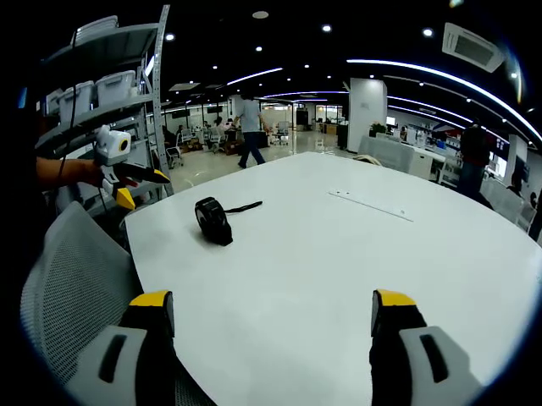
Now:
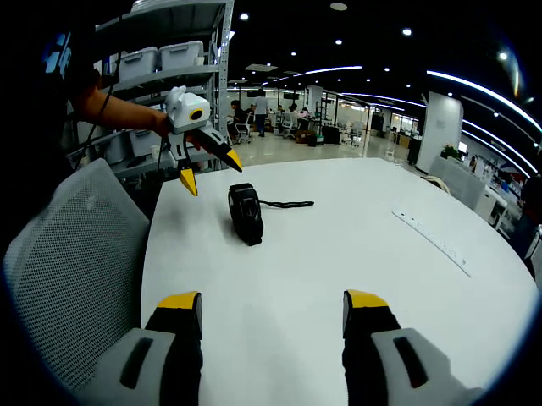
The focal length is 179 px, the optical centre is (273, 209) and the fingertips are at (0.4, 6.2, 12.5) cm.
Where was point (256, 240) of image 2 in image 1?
[228, 240]
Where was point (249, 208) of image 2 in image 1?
[218, 215]
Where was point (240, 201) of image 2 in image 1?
[210, 211]
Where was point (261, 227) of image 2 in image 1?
[229, 230]
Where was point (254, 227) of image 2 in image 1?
[223, 231]
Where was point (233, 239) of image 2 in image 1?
[209, 245]
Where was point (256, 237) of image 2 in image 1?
[227, 238]
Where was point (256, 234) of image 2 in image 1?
[227, 236]
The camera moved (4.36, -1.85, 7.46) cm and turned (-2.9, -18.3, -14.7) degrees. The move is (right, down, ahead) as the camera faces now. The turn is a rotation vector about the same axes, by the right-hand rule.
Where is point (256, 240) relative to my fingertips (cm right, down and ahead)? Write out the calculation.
Match in image 1: (228, 240)
Lens distortion: too large to triangulate
Depth ≈ 30.6 cm
Right of the camera ≈ -3.1 cm
Down from the camera ≈ 5.4 cm
Offset = (right, down, depth) - fingertips = (-3.1, 5.4, 30.6) - (0.4, 6.2, 12.5) = (-3.5, -0.8, 18.1) cm
If I closed now, would that point be between the fingertips? no
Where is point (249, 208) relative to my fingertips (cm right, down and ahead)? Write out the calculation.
Match in image 1: (218, 215)
Lens distortion: too large to triangulate
Depth ≈ 29.4 cm
Right of the camera ≈ -4.1 cm
Down from the camera ≈ -0.1 cm
Offset = (right, down, depth) - fingertips = (-4.1, -0.1, 29.4) - (0.4, 6.2, 12.5) = (-4.5, -6.3, 16.9) cm
If I closed now, would that point be between the fingertips? no
